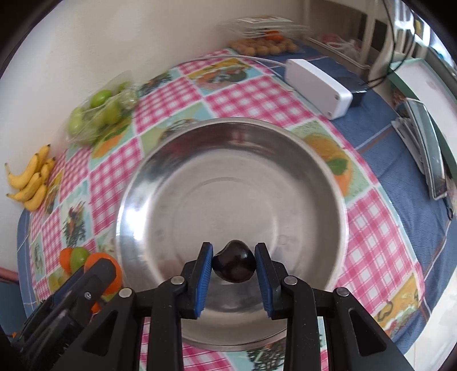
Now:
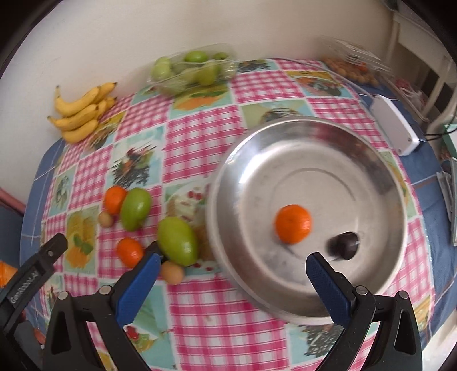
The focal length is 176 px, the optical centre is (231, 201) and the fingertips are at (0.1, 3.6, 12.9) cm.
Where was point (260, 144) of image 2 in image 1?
[150, 175]
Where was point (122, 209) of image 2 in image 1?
[71, 268]
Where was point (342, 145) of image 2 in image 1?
[240, 140]
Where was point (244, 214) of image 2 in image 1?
[149, 251]
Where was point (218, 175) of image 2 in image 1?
[117, 223]
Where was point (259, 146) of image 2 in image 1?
[149, 177]
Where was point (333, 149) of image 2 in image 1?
[229, 149]
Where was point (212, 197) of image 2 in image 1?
[116, 246]
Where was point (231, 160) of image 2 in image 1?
[125, 204]
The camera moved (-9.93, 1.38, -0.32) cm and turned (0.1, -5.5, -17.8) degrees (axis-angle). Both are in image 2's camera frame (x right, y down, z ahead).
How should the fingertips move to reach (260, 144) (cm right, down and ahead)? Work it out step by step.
Same point in image 1: (150, 175)
Lens distortion: too large to triangulate
Depth by eye ≈ 20.1 cm
Right of the camera ≈ 3.5 cm
Down from the camera ≈ -6.8 cm
Offset = (right, down, depth) - fingertips = (3.5, -6.8, 20.1) - (0.1, 3.6, 12.9) = (3.4, -10.4, 7.2) cm
If I closed now, would that point be between the fingertips? no
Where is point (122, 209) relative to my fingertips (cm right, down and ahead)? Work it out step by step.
Same point in image 1: (71, 268)
Lens distortion: too large to triangulate
Depth by eye ≈ 18.3 cm
Right of the camera ≈ -13.2 cm
Down from the camera ≈ 1.1 cm
Offset = (right, down, depth) - fingertips = (-13.2, 1.1, 18.3) - (0.1, 3.6, 12.9) = (-13.3, -2.5, 5.4) cm
If I closed now, would that point be between the fingertips? no
